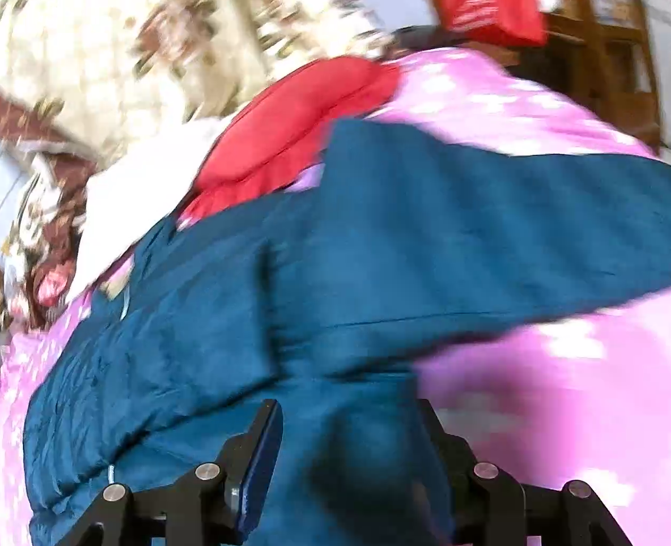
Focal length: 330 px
Q: the depth at point [128, 347] (centimetres)? Answer in JSON.
A: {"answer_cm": 28.4}
Q: point [149, 201] or point [418, 516] nearer to camera
Answer in JSON.
A: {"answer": "point [418, 516]"}
Q: What's the z-distance of point [457, 420] from the camera (centimetres)? Answer in JSON.
A: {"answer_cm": 16.9}
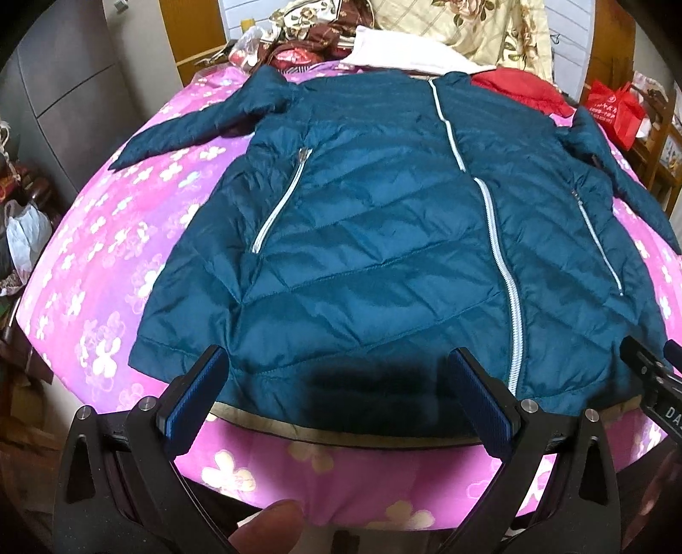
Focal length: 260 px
Q: the depth at point [368, 454] (centimetres)? Answer in JSON.
A: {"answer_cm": 13.5}
Q: point [258, 480] or point [478, 383] nearer to camera
Answer in JSON.
A: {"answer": "point [478, 383]"}
Q: What's the z-distance of point [344, 276] from the camera (centimetres)? Answer in JSON.
A: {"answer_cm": 17.0}
